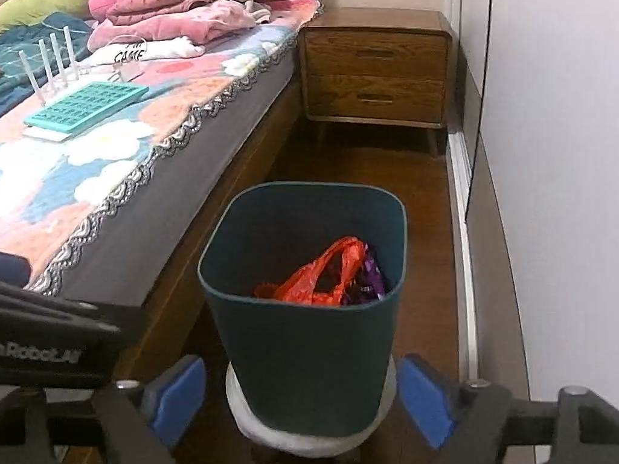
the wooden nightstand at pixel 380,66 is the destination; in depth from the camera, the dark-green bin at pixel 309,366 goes farther
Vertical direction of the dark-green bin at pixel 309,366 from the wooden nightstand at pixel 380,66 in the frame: down
